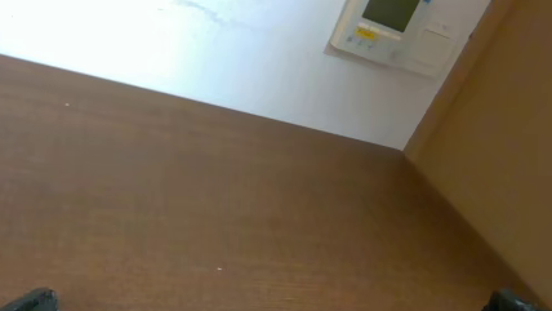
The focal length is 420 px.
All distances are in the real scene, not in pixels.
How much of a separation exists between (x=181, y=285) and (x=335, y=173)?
1.106ft

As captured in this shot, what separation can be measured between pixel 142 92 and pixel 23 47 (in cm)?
15.6

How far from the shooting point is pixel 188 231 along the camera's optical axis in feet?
1.242

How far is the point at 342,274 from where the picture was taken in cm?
41.3

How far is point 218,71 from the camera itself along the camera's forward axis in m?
0.621

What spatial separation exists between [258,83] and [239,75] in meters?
0.034

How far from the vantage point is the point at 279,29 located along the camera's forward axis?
612 millimetres

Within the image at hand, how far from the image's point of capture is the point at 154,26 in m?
0.561

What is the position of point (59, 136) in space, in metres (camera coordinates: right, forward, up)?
(-0.223, 0.426, 0.020)

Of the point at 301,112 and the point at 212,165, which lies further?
the point at 301,112

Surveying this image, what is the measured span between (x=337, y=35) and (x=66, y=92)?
386 mm

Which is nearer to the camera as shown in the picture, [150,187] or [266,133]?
[150,187]

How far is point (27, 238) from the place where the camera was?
0.994 feet

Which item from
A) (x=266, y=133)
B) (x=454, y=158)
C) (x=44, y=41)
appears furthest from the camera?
(x=454, y=158)

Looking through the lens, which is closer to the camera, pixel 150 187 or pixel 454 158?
pixel 150 187

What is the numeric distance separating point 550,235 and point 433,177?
221mm

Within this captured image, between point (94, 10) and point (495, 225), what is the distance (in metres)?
0.619

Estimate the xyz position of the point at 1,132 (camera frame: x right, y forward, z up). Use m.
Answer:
(-0.263, 0.394, 0.022)

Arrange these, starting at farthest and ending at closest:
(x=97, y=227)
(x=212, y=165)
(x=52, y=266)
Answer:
1. (x=212, y=165)
2. (x=97, y=227)
3. (x=52, y=266)

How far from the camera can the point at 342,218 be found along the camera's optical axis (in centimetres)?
50.5

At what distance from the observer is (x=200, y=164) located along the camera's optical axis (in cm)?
48.6

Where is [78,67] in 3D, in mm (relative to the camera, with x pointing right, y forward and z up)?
(-269, 562, 119)

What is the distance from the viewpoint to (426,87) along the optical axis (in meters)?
0.745
